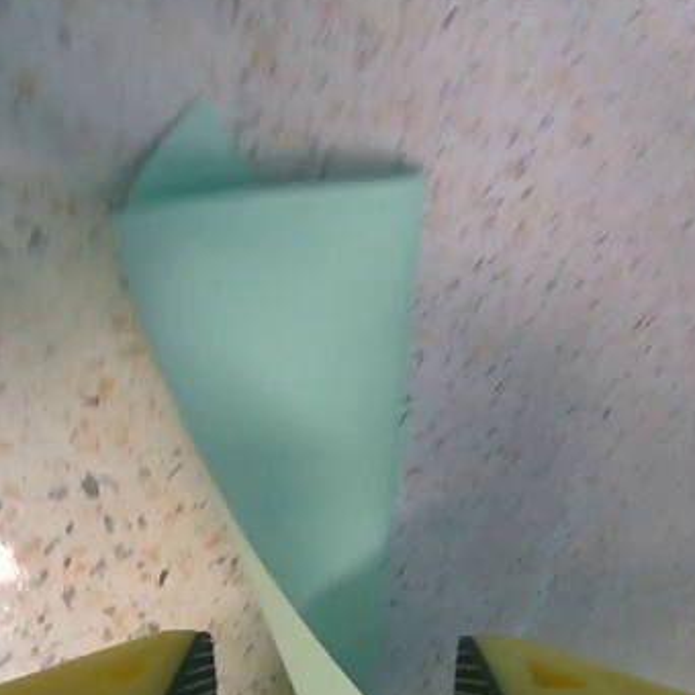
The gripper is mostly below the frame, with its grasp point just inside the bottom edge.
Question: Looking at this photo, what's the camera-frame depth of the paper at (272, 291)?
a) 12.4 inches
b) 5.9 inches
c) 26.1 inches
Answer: b

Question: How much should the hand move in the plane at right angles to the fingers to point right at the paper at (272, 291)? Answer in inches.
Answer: Left 0.5 inches, up 0.8 inches.

